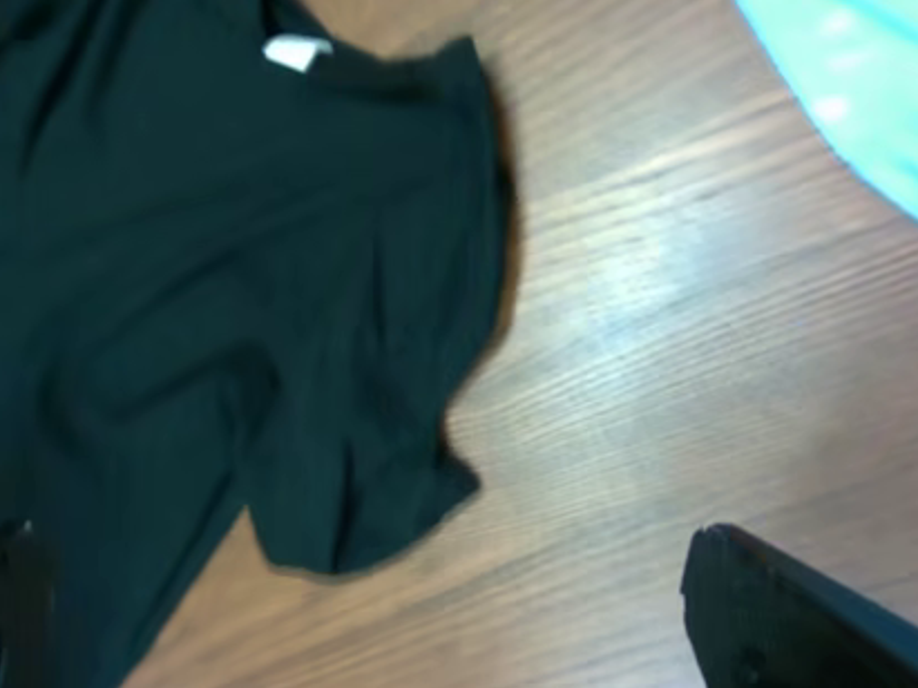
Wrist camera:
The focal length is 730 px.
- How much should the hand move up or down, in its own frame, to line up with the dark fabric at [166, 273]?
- Down: 0.115 metres.
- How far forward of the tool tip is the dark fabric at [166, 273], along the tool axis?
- 0.372 metres.
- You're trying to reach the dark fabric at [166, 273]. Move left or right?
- Left.
